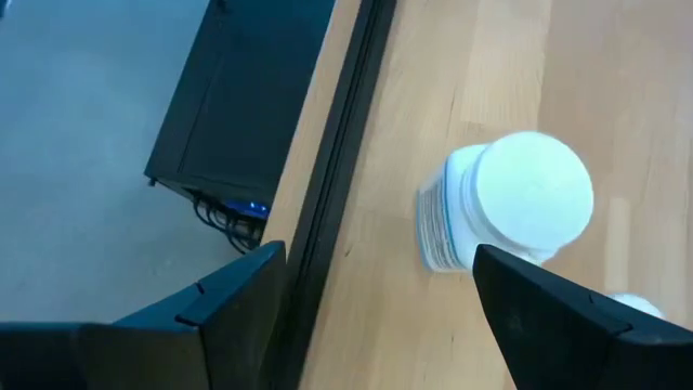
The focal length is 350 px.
estimated width of the white cap at (535,194):
4 centimetres.
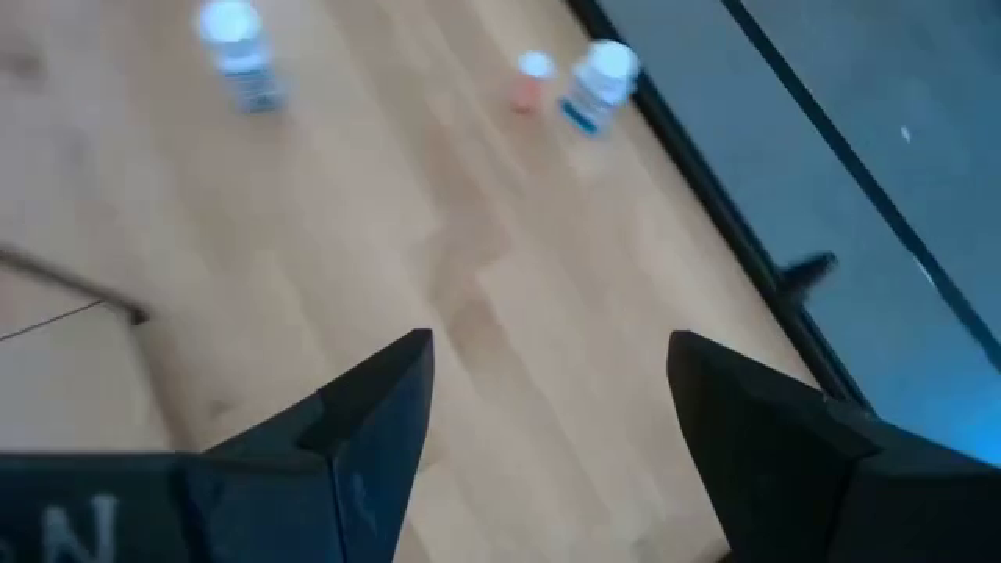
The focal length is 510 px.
estimated width of the white bottle at (606,71):
6 centimetres.
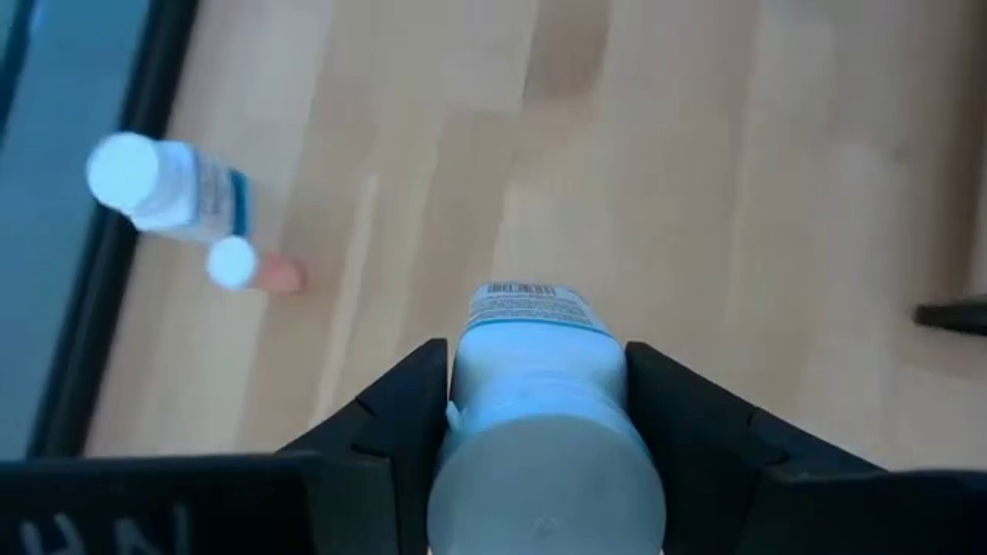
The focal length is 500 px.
estimated width of the small white-capped medicine bottle at (179,193):
5 centimetres.
